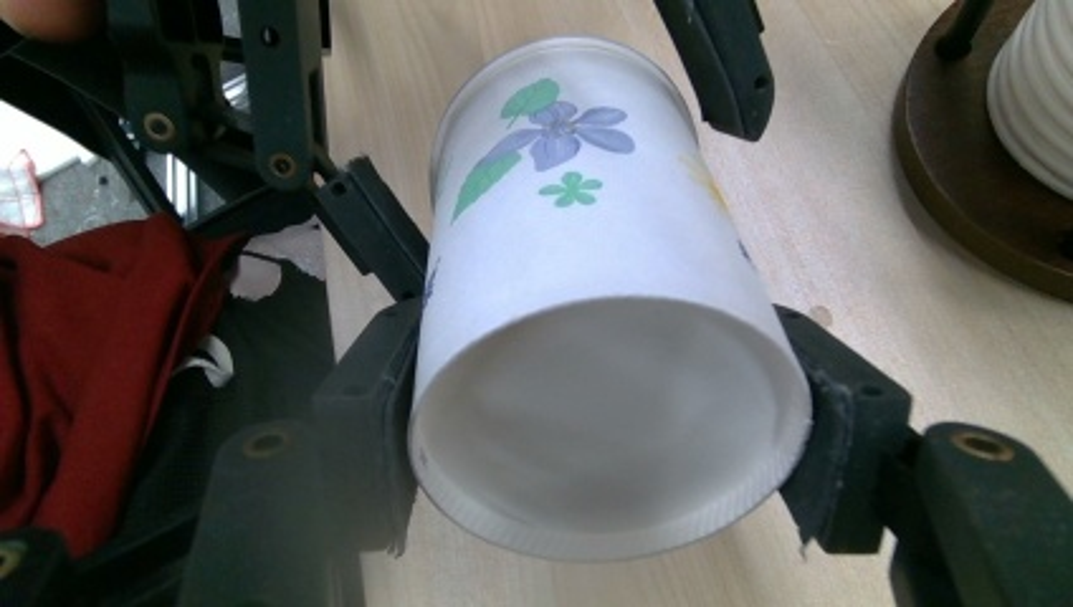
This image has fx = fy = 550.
The flowered paper cup at (608, 423) is roughly 4.1 centimetres across.
Looking through the camera, the red cloth at (110, 297) is about 26.1 centimetres away.
